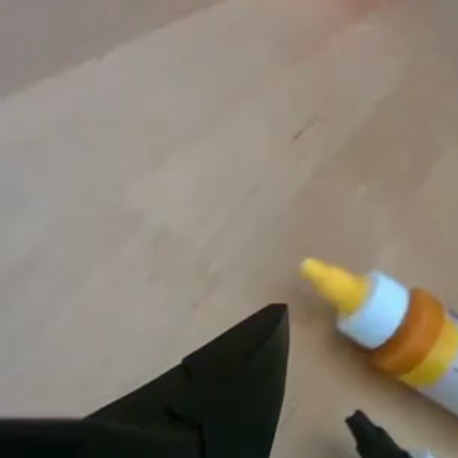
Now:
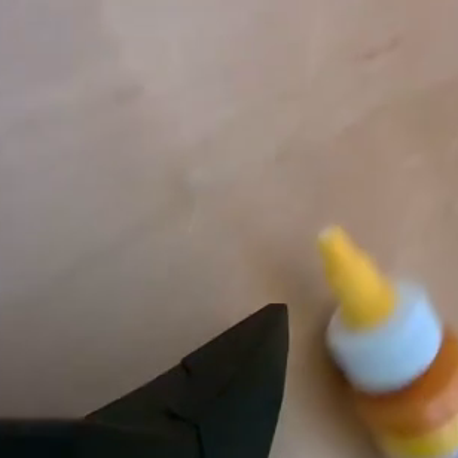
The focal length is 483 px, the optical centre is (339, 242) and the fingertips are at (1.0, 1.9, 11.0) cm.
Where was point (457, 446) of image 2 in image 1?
[450, 360]
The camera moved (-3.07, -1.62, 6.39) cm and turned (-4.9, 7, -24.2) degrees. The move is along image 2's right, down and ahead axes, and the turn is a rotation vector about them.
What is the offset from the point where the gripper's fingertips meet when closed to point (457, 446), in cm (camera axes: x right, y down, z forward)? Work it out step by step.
In image 1: (450, 360)
Lens distortion: small
Without the rotation = (450, 360) rotated by (4.9, -7, 24.2) degrees = (342, 338)
Disparity in x = 342 − 457 = -115 px
Pixels from centre = 342 − 339 = 3 px
Depth = (focal length × move right − pixels from centre × move ahead) / disparity = (483 × (-3.07) − 3 × 6.39) / (-115) = (-1482.81 − 19.17) / (-115) = -1501.98 / (-115) = 13.1 cm
Right of the camera = (x − centre x) × depth / focal length = (457 − 339) × 13.1 / 483 = 3.2 cm
Down from the camera = (y − centre y) × depth / focal length = (446 − 242) × 13.1 / 483 = 5.5 cm
Offset = (right, down, depth) − fingertips = (3.2, 5.5, 13.1) − (1.0, 1.9, 11.0) = (2.2, 3.6, 2.1) cm
Between the fingers? no
